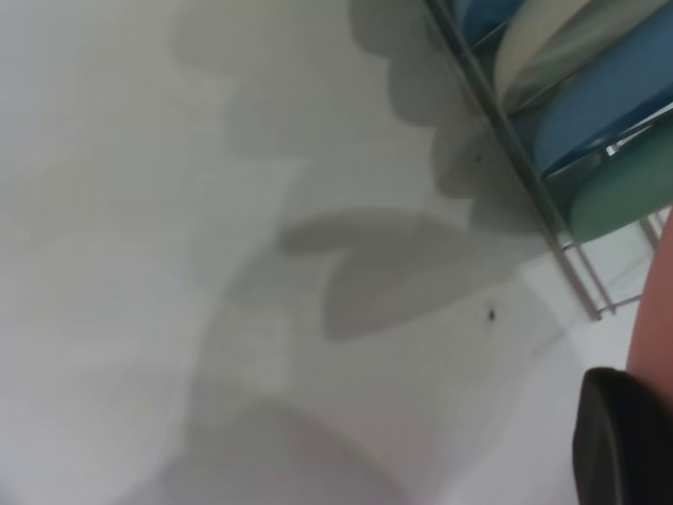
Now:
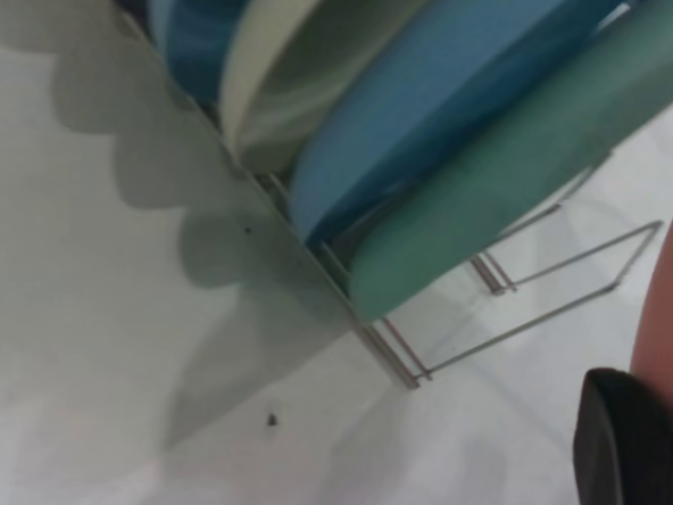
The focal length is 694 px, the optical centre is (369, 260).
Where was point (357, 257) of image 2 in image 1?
[604, 178]
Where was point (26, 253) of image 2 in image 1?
[331, 141]
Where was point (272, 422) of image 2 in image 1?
[491, 317]
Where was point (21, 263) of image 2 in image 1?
[327, 148]
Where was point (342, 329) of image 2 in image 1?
[542, 253]
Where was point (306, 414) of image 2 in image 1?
[515, 319]
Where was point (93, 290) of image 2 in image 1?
[373, 181]
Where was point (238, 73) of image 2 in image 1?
[553, 4]
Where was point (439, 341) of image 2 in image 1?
[613, 286]
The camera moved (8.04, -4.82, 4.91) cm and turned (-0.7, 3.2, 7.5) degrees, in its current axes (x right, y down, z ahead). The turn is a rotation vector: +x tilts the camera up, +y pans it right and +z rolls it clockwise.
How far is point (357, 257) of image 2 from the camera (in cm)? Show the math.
Match in image 1: (604, 178)
Lens distortion: small
Corrected for the turn = (604, 178) rotated by (0.7, -3.2, -7.5) degrees = (549, 144)
Disparity in x = 549 − 357 = 192 px
Pixels from centre = 549 − 369 = 180 px
Depth = (focal length × move right − pixels from centre × move ahead) / disparity = (694 × 8.04 − 180 × 4.91) / 192 = (5579.76 − 883.8) / 192 = 4695.96 / 192 = 24.5 cm
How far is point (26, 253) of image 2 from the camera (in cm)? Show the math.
Match in image 1: (331, 141)
Lens distortion: small
Corrected for the turn = (331, 141) rotated by (0.7, -3.2, -7.5) degrees = (276, 140)
Disparity in x = 276 − 26 = 250 px
Pixels from centre = 276 − 369 = -93 px
Depth = (focal length × move right − pixels from centre × move ahead) / disparity = (694 × 8.04 − (-93) × 4.91) / 250 = (5579.76 − (-456.63)) / 250 = 6036.39 / 250 = 24.1 cm
